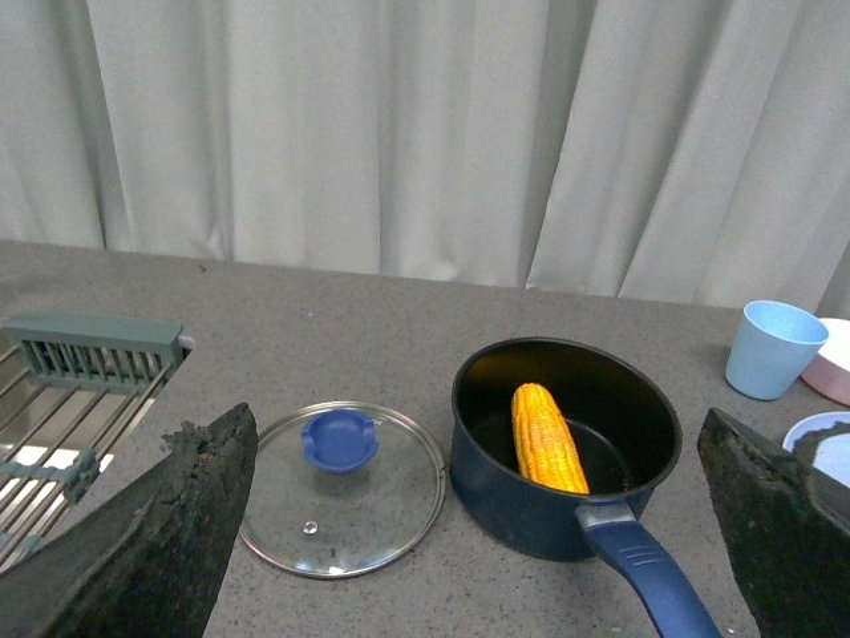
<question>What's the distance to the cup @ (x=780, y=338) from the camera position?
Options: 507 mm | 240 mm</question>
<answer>507 mm</answer>
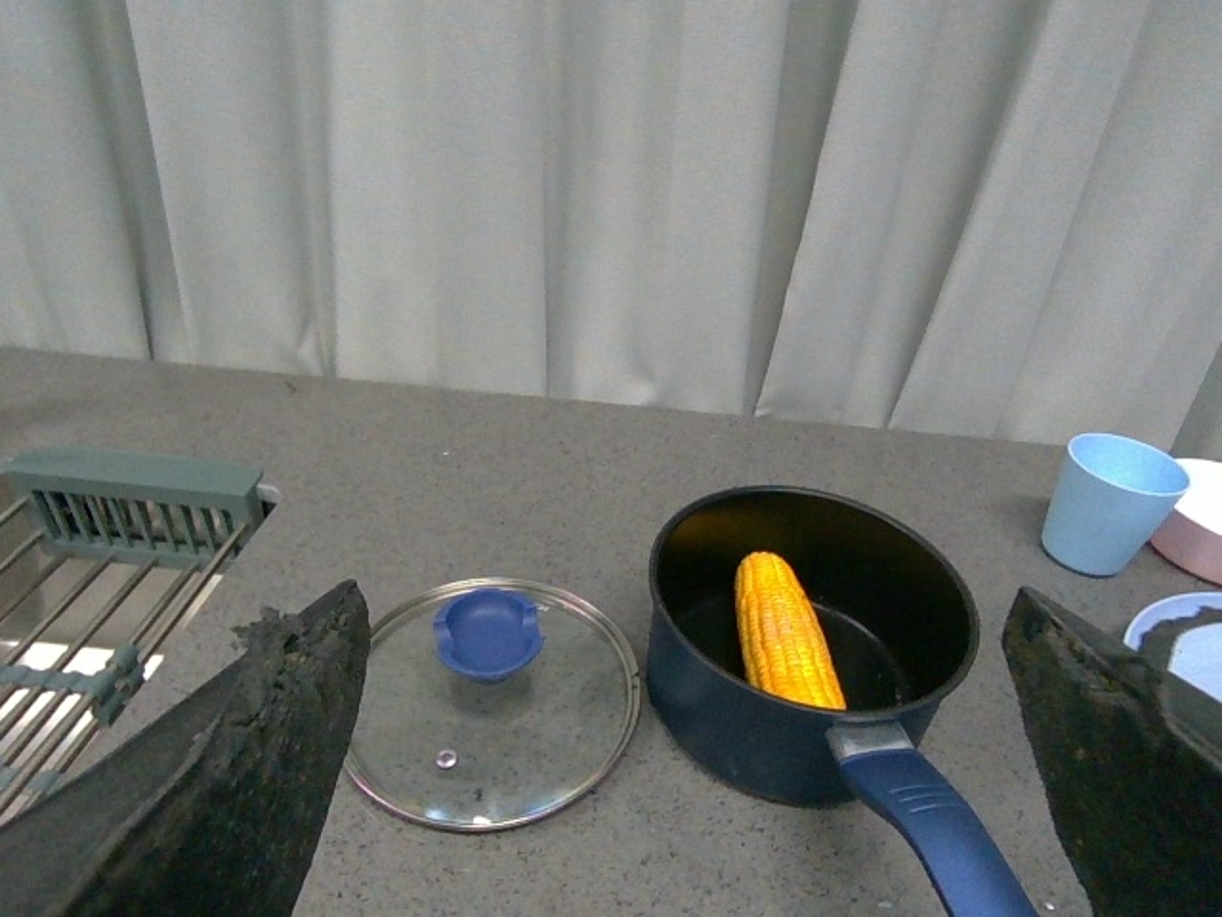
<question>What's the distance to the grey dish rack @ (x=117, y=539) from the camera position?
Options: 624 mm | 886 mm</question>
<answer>624 mm</answer>
